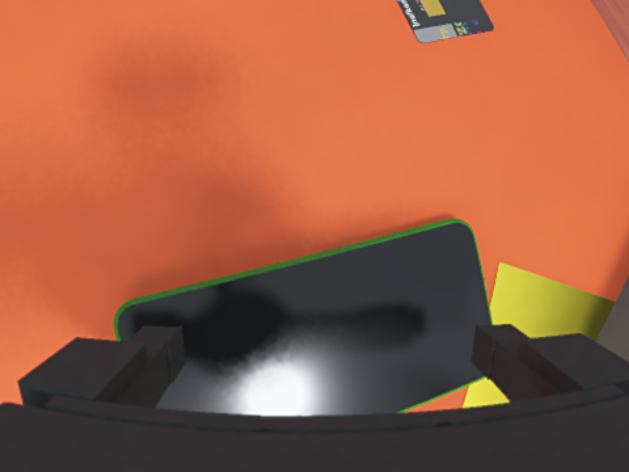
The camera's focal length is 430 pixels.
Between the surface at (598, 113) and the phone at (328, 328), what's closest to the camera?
the phone at (328, 328)
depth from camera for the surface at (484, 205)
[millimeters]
193 millimeters
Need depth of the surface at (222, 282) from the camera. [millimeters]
157 millimeters
